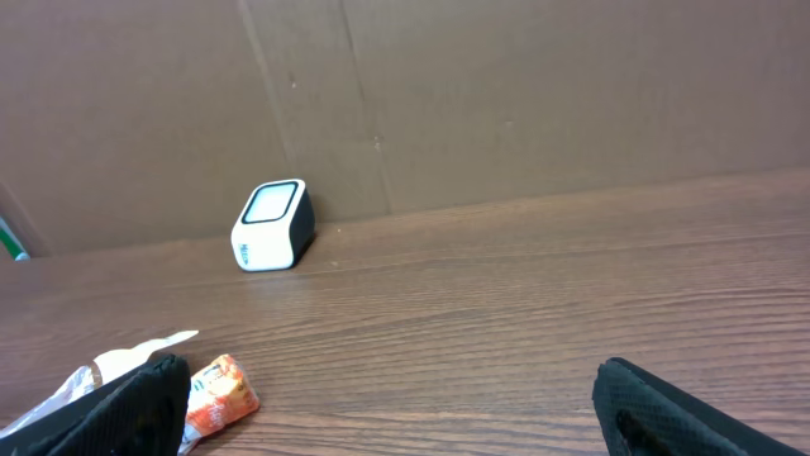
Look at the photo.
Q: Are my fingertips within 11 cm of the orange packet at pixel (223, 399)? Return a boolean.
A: false
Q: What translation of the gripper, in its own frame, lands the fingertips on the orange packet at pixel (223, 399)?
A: 13.8 cm left, 18.0 cm down and 15.7 cm forward
